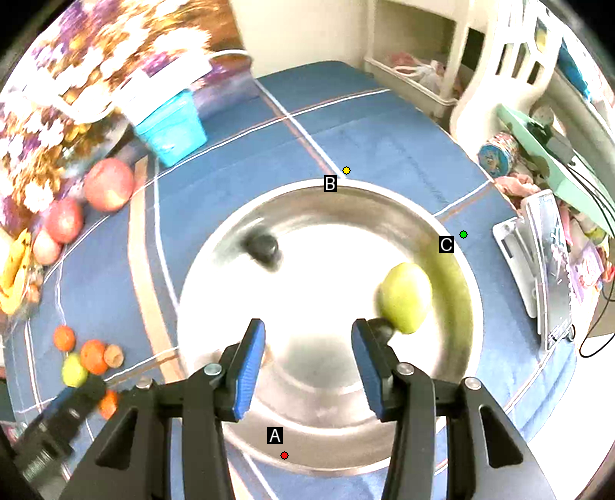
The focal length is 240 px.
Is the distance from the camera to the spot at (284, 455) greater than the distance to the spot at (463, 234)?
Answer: nope
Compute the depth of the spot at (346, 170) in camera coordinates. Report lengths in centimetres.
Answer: The camera sees the spot at (346, 170) at a depth of 23.9 centimeters.
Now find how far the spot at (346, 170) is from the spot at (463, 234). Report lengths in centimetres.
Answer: The estimated distance from the spot at (346, 170) to the spot at (463, 234) is 14.1 centimeters.
